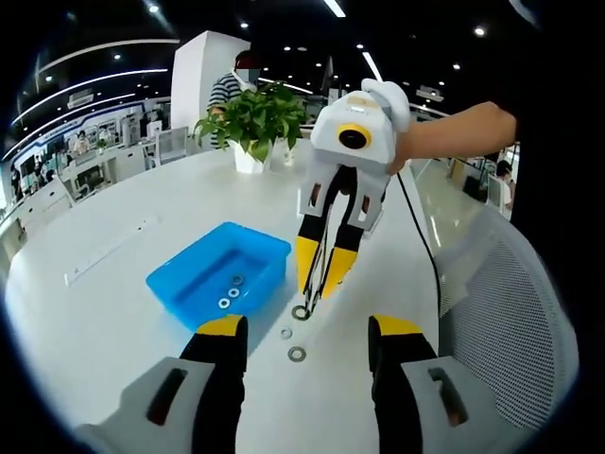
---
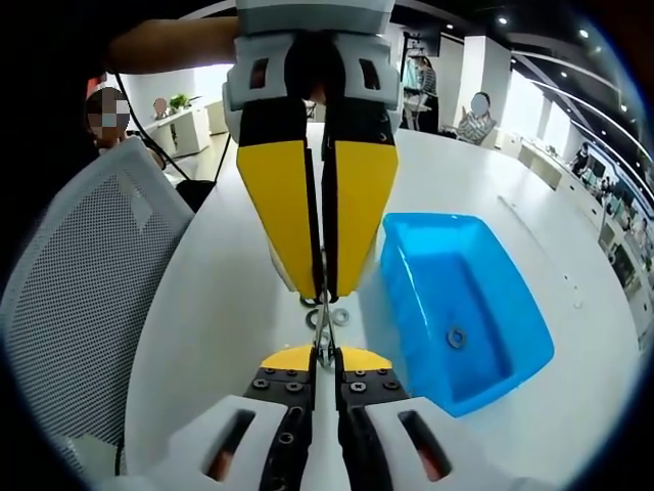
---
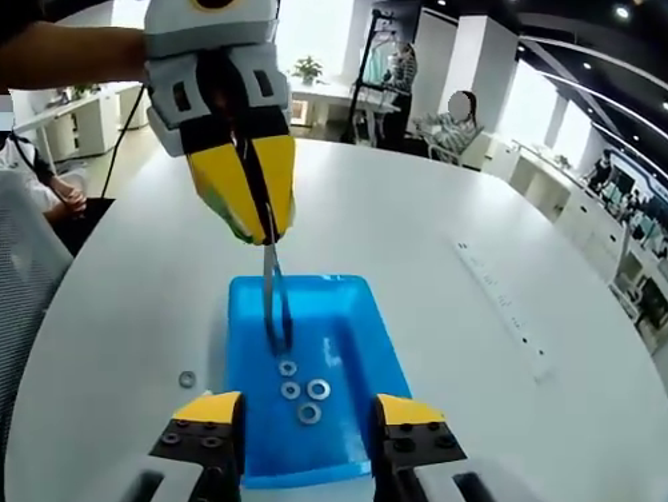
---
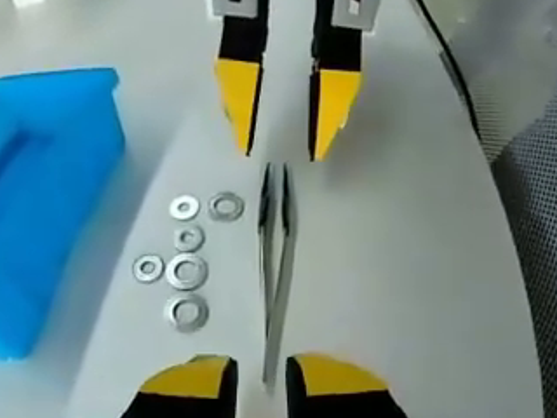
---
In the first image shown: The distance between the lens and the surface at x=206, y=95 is 229.5 cm.
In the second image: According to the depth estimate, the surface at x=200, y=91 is 265.5 cm from the camera.
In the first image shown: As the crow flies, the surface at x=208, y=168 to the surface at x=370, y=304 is 79.7 cm.
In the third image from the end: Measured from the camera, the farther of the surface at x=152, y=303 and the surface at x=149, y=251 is the surface at x=149, y=251.
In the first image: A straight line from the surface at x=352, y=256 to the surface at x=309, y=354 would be 12.1 cm long.
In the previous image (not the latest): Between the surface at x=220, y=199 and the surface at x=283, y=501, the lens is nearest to the surface at x=220, y=199.
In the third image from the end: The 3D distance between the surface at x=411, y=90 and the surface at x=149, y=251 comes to 199.1 cm.
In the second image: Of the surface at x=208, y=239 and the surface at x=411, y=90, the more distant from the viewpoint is the surface at x=411, y=90.
